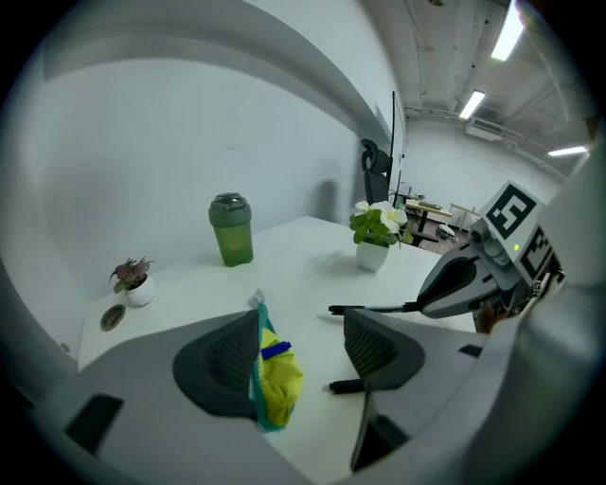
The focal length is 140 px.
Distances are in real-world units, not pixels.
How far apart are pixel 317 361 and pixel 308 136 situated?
2.692 feet

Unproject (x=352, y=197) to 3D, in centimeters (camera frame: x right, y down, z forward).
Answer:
(46.5, -40.6, 125.8)

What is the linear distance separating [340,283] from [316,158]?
70.6cm

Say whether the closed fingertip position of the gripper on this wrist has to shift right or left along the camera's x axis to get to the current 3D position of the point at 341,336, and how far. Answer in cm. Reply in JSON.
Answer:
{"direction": "right", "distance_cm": 4.4}

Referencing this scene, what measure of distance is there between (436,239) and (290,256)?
3.375ft

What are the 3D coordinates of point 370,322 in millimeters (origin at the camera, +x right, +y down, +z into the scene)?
(37, 45, 67)

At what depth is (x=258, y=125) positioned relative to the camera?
0.423m

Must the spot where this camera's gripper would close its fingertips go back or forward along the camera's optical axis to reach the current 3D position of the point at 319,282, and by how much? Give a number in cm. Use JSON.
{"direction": "forward", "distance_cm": 15.9}

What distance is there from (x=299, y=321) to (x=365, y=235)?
0.189m

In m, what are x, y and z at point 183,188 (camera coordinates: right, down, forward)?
(-0.334, -0.146, 0.318)

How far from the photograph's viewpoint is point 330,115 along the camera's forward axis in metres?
0.694

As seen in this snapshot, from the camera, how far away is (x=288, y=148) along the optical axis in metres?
0.557

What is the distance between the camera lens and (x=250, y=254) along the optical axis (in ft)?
1.046

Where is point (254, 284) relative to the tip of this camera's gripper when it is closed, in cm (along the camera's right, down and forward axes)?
(-10.0, 3.0, 14.8)

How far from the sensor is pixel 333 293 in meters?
0.243

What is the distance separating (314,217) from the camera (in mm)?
870

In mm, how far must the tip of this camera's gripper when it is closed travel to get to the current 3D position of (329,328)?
104

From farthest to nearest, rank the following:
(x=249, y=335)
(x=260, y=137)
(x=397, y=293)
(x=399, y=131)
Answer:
1. (x=399, y=131)
2. (x=260, y=137)
3. (x=397, y=293)
4. (x=249, y=335)

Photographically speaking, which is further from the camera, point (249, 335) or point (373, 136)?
point (373, 136)

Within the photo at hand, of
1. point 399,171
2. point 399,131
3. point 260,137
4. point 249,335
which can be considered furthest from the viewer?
point 399,171

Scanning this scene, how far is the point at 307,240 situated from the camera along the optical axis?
0.439 m

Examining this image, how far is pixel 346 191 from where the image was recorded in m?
1.119

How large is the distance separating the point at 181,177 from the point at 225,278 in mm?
310

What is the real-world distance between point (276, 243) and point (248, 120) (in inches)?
17.19

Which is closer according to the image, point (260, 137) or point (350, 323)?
point (350, 323)

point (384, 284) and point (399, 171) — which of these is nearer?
point (384, 284)

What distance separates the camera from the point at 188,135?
276 mm
